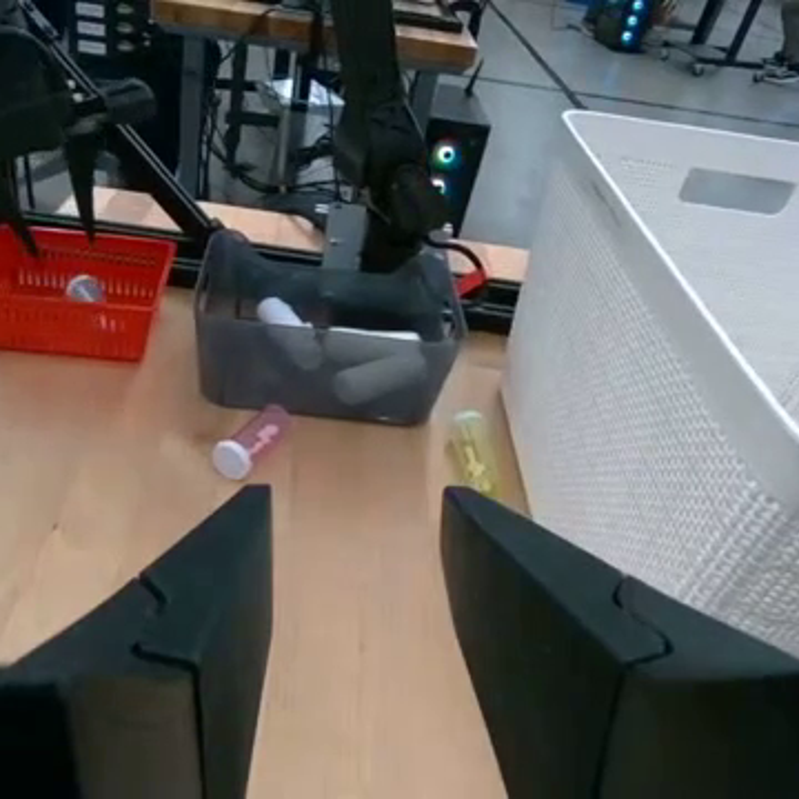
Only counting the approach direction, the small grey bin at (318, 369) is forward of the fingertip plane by 37.9 cm.
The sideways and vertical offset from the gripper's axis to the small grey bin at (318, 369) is 0.2 cm to the right and 10.1 cm down.
